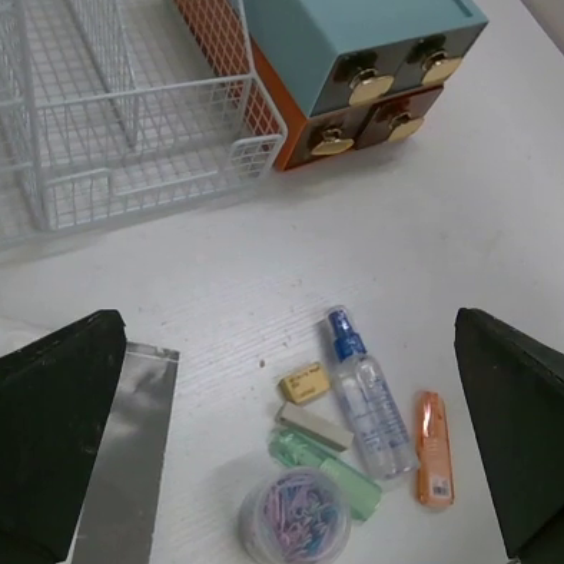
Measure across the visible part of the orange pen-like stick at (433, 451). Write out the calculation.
Physical span ~ 8.6 cm
Edges: (432, 391), (435, 508)
Span in pixels = sqrt((435 - 432)**2 + (508 - 391)**2) = 117 px
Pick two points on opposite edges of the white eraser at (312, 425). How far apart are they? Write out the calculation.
Physical span ~ 5.7 cm
Edges: (279, 409), (351, 444)
Span in pixels = sqrt((351 - 279)**2 + (444 - 409)**2) = 80 px
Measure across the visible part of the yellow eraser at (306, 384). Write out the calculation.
Physical span ~ 3.6 cm
Edges: (284, 395), (327, 375)
Span in pixels = sqrt((327 - 284)**2 + (395 - 375)**2) = 47 px
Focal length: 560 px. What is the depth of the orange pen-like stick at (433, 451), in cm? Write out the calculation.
Distance from the camera = focal length * physical span / span in pixels = 560 * 8.6 / 117 = 41.2 cm
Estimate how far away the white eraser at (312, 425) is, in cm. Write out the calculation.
Distance from the camera = focal length * physical span / span in pixels = 560 * 5.7 / 80 = 39.9 cm
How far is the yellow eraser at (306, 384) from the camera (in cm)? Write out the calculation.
Distance from the camera = focal length * physical span / span in pixels = 560 * 3.6 / 47 = 42.9 cm
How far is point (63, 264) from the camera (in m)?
0.41
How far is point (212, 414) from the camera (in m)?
0.39
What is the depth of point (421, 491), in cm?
40.7
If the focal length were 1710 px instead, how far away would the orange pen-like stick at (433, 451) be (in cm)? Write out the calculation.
Distance from the camera = focal length * physical span / span in pixels = 1710 * 8.6 / 117 = 125.7 cm
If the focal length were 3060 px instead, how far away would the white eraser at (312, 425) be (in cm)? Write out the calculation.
Distance from the camera = focal length * physical span / span in pixels = 3060 * 5.7 / 80 = 218.0 cm
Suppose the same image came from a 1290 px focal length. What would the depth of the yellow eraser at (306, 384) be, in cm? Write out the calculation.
Distance from the camera = focal length * physical span / span in pixels = 1290 * 3.6 / 47 = 98.8 cm
